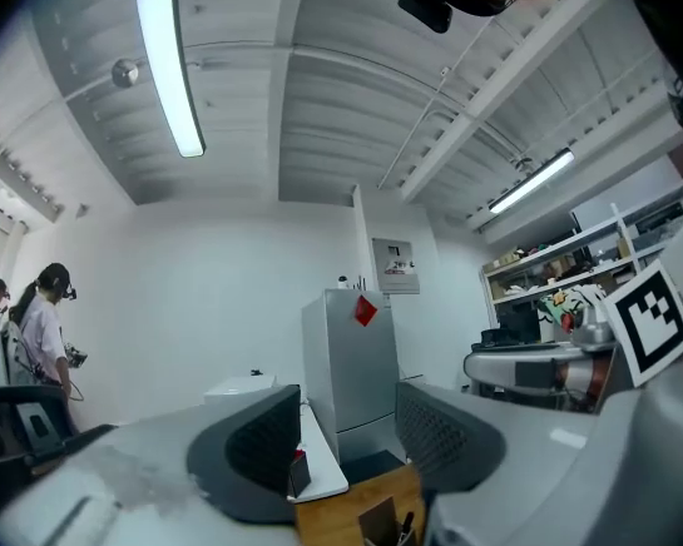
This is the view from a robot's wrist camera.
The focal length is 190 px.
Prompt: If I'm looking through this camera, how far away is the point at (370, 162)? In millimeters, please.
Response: I'd say 1754 mm.

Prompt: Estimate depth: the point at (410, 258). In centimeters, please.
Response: About 178.6 cm.

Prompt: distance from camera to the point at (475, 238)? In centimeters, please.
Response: Around 252.3 cm.

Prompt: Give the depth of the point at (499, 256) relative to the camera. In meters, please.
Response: Estimated at 2.597 m.

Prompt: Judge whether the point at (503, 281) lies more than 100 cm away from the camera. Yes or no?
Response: yes

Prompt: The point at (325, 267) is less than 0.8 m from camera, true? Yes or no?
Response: no

